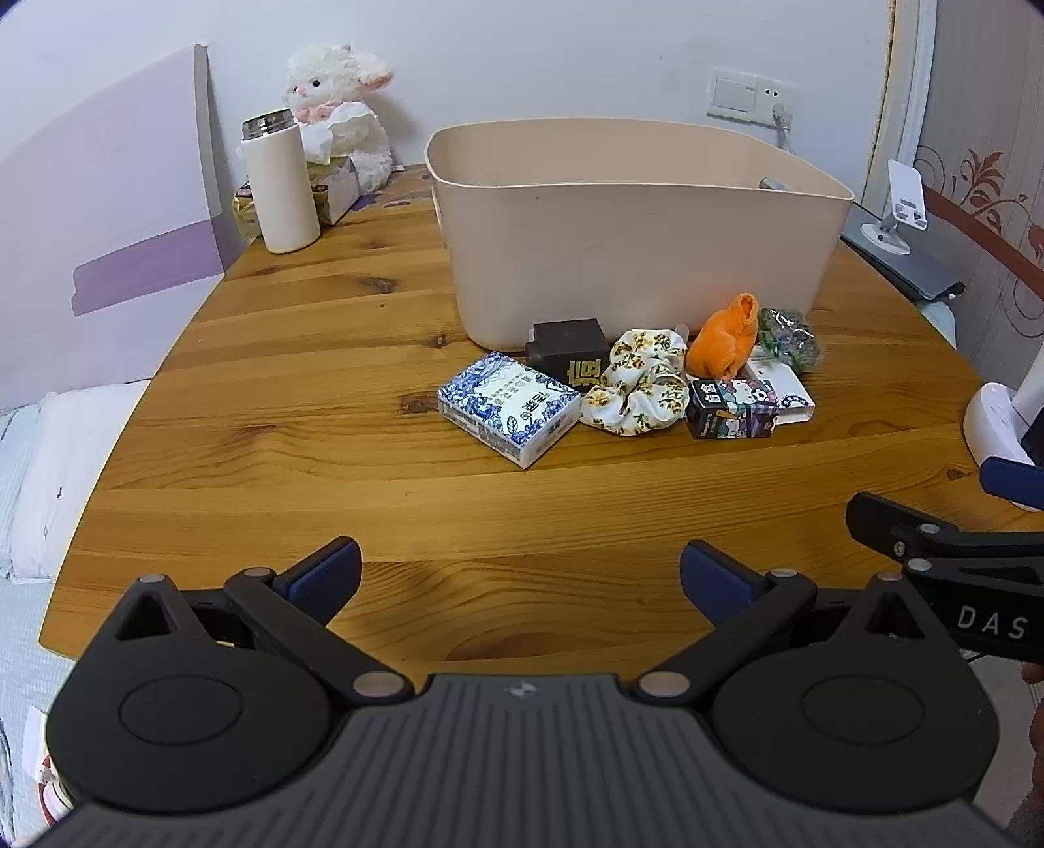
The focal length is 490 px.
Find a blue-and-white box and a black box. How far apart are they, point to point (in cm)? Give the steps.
Blue-and-white box: pixel (520, 410), depth: about 24.6 cm
Black box: pixel (571, 351), depth: about 26.6 cm
Offset across the image: about 4.3 cm
Depth offset = 26.6 - 24.6 = 2.0 cm
Distance = sqrt(offset across the image^2 + depth offset^2) = sqrt(4.3^2 + 2.0^2) = 4.7 cm
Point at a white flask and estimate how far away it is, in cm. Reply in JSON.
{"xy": [273, 151], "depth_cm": 37.1}
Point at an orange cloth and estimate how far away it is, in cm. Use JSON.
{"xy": [723, 346], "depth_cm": 26.9}
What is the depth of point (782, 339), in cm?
28.0
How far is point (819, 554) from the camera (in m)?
0.20
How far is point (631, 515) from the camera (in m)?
0.23
